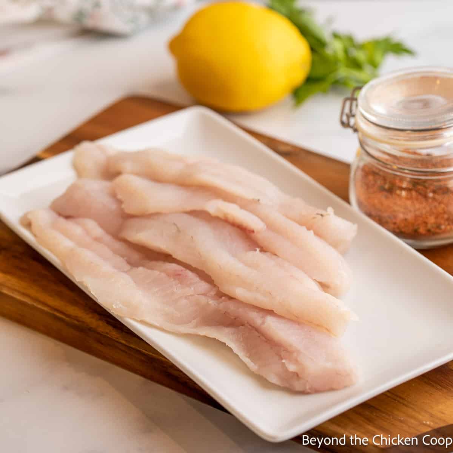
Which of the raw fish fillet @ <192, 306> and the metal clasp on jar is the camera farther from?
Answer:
The metal clasp on jar
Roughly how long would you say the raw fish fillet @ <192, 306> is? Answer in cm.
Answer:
18.8 centimeters
